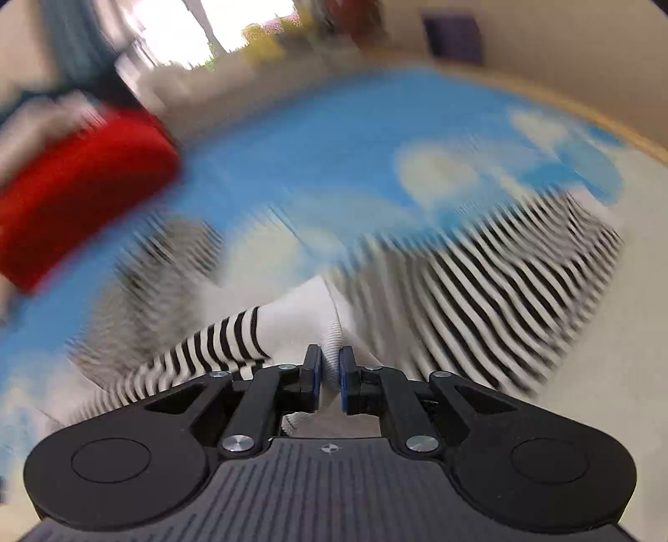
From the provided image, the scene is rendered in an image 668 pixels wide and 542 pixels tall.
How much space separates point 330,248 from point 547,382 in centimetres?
28.8

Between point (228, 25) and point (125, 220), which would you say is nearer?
point (125, 220)

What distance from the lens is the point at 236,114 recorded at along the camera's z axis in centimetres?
100.4

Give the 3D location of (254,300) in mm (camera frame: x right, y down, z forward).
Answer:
(-92, 23, 364)

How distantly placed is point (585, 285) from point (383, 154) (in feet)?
1.300

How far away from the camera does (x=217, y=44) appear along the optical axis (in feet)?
3.862

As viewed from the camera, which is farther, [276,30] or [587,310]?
[276,30]

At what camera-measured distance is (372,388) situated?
92 millimetres

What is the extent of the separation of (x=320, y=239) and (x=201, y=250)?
174 mm

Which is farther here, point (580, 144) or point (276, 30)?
point (276, 30)

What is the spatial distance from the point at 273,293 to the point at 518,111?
0.642 metres

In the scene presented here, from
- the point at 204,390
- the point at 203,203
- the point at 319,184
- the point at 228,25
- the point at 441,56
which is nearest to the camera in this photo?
the point at 204,390

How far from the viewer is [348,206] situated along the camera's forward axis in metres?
0.438

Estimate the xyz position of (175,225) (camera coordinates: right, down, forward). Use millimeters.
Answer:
(-251, -90, 452)

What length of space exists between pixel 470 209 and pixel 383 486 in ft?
1.281

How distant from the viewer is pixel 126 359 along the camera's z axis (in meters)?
0.330

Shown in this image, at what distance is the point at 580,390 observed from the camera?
0.625ft

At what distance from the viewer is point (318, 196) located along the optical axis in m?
0.477

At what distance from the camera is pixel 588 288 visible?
24.6 cm

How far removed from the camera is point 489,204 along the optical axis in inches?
14.47

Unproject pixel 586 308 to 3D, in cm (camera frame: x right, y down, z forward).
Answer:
(25.4, 2.7, 23.4)

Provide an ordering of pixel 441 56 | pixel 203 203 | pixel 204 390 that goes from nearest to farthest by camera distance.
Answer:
1. pixel 204 390
2. pixel 203 203
3. pixel 441 56

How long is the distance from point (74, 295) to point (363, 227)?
625 millimetres
